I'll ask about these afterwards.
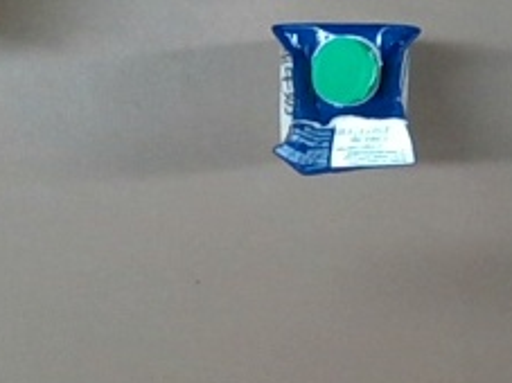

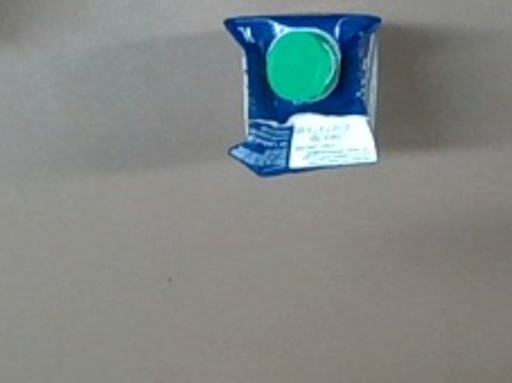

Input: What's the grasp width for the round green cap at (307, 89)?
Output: 3.2 centimetres
